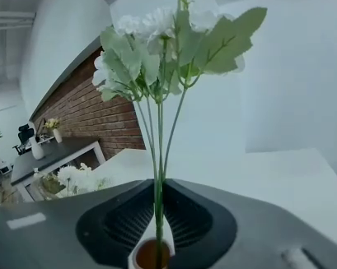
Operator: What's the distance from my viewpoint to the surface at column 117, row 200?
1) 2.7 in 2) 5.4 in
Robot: 1) 2.7 in
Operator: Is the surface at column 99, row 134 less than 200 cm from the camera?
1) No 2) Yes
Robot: 2) Yes
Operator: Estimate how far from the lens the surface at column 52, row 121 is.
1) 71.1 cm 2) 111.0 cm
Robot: 2) 111.0 cm
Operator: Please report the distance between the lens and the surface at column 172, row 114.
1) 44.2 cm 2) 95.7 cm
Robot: 1) 44.2 cm
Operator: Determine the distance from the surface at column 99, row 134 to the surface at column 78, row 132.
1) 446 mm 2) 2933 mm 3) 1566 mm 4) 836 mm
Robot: 1) 446 mm
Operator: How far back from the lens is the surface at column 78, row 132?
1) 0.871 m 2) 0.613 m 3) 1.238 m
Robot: 3) 1.238 m
